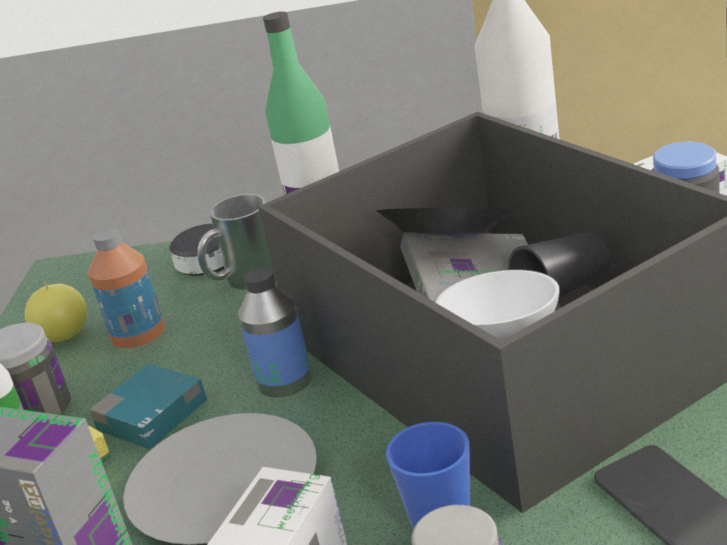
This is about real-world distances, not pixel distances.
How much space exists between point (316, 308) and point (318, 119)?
30.8cm

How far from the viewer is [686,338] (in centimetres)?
98.3

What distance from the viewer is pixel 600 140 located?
2667mm

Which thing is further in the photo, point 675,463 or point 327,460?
point 327,460

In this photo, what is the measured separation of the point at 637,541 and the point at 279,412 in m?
0.396

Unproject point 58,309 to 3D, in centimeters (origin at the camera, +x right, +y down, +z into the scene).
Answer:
(-35.9, 4.3, 129.2)

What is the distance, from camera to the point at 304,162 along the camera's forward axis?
1364 mm

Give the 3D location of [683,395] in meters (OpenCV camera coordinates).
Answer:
(0.295, 0.113, 1.009)

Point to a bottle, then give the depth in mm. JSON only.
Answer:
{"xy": [295, 113], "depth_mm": 1334}

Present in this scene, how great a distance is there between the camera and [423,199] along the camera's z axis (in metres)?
1.274

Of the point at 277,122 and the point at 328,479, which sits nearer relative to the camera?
the point at 328,479

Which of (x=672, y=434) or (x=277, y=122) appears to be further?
(x=277, y=122)

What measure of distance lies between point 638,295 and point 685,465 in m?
0.158

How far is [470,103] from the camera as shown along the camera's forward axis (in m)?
4.046

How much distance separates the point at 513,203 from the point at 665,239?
23.8 centimetres

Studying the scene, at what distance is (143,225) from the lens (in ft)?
11.835

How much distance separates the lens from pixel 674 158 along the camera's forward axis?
3.809 ft

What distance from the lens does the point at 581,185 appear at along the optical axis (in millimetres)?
1164

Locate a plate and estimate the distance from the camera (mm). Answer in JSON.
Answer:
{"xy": [210, 473], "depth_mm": 1051}
